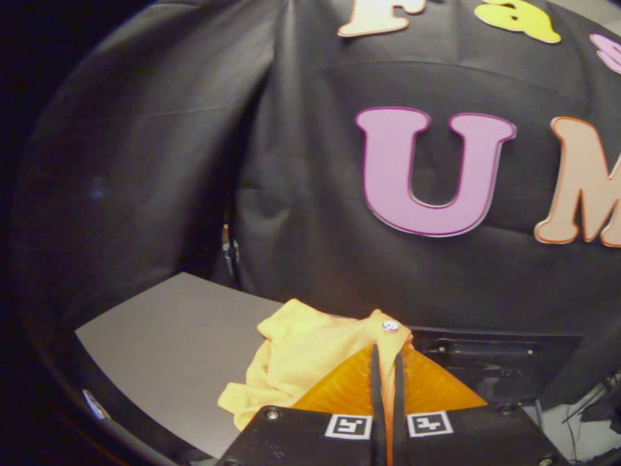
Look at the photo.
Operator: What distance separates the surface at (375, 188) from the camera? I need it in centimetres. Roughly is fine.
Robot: Its depth is about 38cm.
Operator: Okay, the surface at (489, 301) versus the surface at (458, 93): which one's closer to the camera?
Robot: Looks like the surface at (458, 93).
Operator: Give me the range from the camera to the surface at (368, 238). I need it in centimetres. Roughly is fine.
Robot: Looks like 41cm.
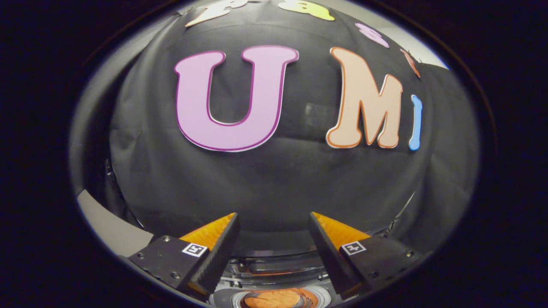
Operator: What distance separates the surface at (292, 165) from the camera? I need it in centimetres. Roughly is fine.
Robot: Its depth is about 33cm.
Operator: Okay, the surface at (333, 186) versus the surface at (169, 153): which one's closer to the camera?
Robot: Looks like the surface at (169, 153).
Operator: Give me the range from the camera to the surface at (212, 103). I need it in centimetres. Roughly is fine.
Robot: Looks like 25cm.
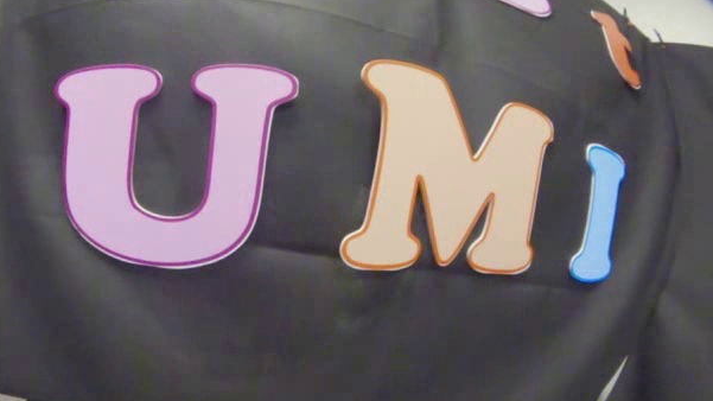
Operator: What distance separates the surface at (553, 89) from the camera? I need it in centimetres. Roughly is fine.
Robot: Its depth is about 54cm.
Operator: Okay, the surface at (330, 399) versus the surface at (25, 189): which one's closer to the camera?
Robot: Looks like the surface at (25, 189).
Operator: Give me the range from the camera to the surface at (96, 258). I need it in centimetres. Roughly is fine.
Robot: Looks like 36cm.
